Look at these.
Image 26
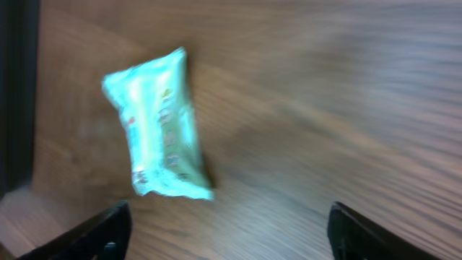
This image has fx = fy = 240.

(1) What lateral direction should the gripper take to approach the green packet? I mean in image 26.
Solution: left
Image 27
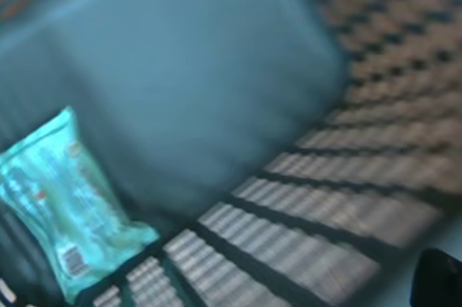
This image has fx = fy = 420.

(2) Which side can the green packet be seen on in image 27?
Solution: left
